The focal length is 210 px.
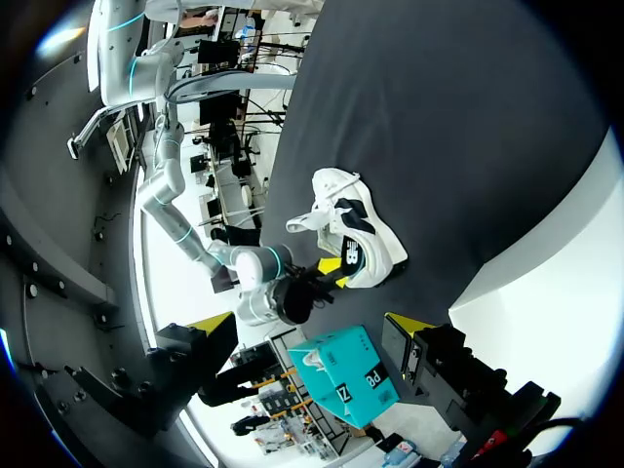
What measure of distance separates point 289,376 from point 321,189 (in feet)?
8.33

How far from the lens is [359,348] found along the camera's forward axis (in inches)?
19.63

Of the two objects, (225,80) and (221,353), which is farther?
(225,80)

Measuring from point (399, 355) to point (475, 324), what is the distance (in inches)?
5.12

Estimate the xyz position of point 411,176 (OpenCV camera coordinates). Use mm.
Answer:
(172, -105, 306)

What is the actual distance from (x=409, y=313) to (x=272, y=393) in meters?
2.96

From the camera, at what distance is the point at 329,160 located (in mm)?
490

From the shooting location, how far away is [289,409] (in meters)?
2.05

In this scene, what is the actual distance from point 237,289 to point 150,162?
164.09 inches

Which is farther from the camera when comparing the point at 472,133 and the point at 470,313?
the point at 472,133

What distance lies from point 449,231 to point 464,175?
90mm

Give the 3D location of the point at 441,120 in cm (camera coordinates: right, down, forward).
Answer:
(19.5, -17.7, 22.3)

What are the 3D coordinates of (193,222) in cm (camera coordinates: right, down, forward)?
(-228.1, -32.1, 356.6)

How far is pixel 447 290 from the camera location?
0.29 m

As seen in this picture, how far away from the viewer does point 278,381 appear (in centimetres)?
246.5

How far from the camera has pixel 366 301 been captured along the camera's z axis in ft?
1.65

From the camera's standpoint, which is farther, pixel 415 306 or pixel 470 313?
pixel 415 306

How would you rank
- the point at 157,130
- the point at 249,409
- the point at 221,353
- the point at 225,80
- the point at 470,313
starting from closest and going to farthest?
the point at 221,353
the point at 470,313
the point at 157,130
the point at 225,80
the point at 249,409

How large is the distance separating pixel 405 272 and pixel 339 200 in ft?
0.63

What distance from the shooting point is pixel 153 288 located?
2.72 meters

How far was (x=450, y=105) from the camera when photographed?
7.79 inches

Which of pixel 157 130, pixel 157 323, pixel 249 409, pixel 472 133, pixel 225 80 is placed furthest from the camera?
pixel 157 323

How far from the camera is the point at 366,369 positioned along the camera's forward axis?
0.47 metres
